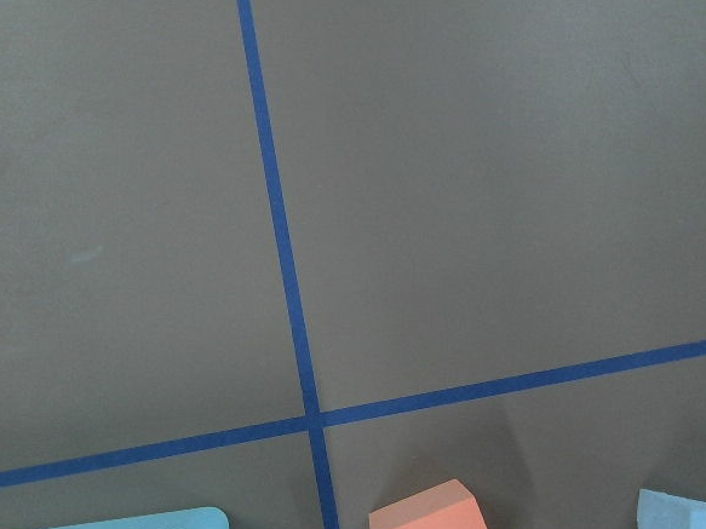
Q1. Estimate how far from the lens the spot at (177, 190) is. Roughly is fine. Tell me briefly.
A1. Measured from the camera, the spot at (177, 190) is 0.42 metres away.

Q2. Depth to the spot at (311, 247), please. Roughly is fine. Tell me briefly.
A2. The camera sees the spot at (311, 247) at a depth of 0.41 metres.

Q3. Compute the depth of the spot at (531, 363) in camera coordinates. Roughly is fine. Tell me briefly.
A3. The camera sees the spot at (531, 363) at a depth of 0.39 metres.

